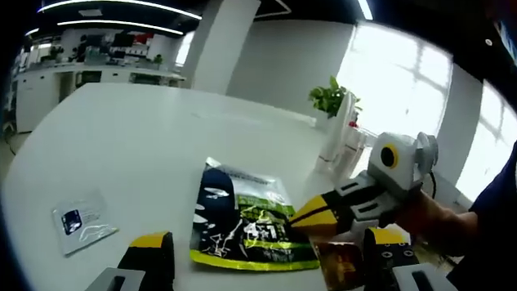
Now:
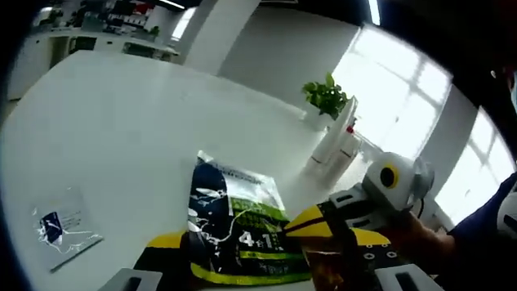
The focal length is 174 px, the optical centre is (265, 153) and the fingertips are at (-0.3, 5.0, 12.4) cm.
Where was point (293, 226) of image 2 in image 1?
[298, 217]
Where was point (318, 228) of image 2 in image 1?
[322, 217]
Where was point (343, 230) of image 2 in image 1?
[349, 216]
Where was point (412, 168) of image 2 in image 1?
[413, 144]
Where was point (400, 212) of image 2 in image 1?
[408, 191]
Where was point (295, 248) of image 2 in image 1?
[301, 238]
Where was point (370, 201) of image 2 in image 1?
[377, 186]
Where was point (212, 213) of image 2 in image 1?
[218, 208]
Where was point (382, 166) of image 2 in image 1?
[381, 147]
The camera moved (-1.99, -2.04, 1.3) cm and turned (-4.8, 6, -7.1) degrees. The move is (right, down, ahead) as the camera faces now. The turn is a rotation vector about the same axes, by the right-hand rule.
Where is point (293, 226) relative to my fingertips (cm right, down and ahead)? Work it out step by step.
In image 1: (298, 217)
Lens distortion: too large to triangulate
Estimated depth ≈ 16.6 cm
Right of the camera ≈ 2.9 cm
Down from the camera ≈ 7.5 cm
From the fingertips = (right, down, depth) - fingertips = (2.9, 7.5, 16.6) - (-0.3, 5.0, 12.4) = (3.2, 2.5, 4.2) cm
If I closed now, would that point be between the fingertips? no
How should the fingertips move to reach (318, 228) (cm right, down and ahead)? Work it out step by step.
In image 1: (322, 217)
Lens distortion: small
With the camera's turn undone = (322, 217) rotated by (4.8, -6, 7.1) degrees = (294, 205)
Shift in x = 294 - 318 = -24 px
Pixels from centre = 294 - 265 = 29 px
Depth = (focal length × move right - pixels from centre × move ahead) / shift = (174 × (-1.99) - 29 × 1.3) / (-24) = (-346.26 - 37.7) / (-24) = -383.96 / (-24) = 16.0 cm
Right of the camera ≈ 5.3 cm
Down from the camera ≈ 7.6 cm
From the fingertips = (right, down, depth) - fingertips = (5.3, 7.6, 16.0) - (-0.3, 5.0, 12.4) = (5.6, 2.6, 3.6) cm
If I closed now, would that point be between the fingertips? no
